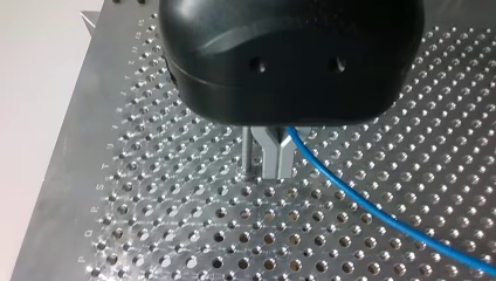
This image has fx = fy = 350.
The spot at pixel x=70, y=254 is 0.0 cm above the table.
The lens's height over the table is 28.3 cm.
